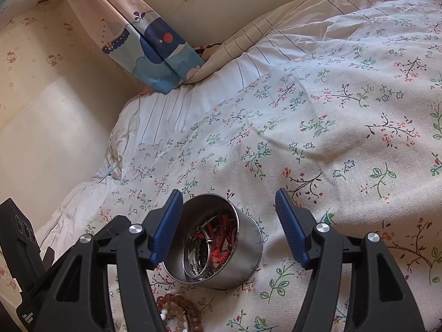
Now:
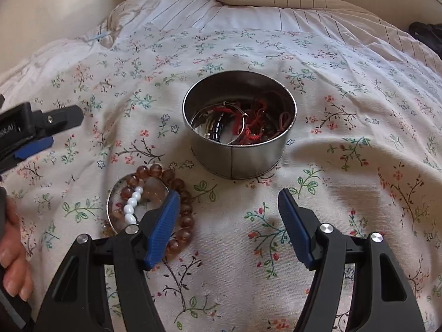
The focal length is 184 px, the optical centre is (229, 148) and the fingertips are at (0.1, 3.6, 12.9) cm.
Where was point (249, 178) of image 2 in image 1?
[237, 286]
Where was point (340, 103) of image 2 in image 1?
[298, 172]
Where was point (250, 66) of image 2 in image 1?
[215, 168]
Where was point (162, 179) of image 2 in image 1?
[175, 302]
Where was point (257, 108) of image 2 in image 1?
[221, 224]
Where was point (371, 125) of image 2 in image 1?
[340, 181]
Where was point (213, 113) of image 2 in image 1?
[195, 238]
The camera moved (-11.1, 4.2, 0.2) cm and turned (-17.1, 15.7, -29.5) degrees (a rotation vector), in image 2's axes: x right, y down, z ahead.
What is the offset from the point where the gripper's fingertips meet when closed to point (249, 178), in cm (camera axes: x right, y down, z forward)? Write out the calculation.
Same point in image 1: (237, 286)
Lens distortion: too large to triangulate
Depth by eye ≈ 16.0 cm
Right of the camera = (x − centre x) × depth / focal length = (249 − 229) × 16.0 / 184 = 1.7 cm
Down from the camera = (y − centre y) × depth / focal length = (178 − 148) × 16.0 / 184 = 2.6 cm
Offset = (right, down, depth) − fingertips = (1.7, 2.6, 16.0) − (0.1, 3.6, 12.9) = (1.6, -1.0, 3.1) cm
Between the fingers? no
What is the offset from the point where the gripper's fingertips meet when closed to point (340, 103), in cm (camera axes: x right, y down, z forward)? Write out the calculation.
Same point in image 1: (298, 172)
Lens distortion: too large to triangulate
Depth by eye ≈ 17.2 cm
Right of the camera ≈ 12.4 cm
Down from the camera ≈ -5.0 cm
Offset = (right, down, depth) − fingertips = (12.4, -5.0, 17.2) − (0.1, 3.6, 12.9) = (12.3, -8.6, 4.3) cm
Between the fingers? no
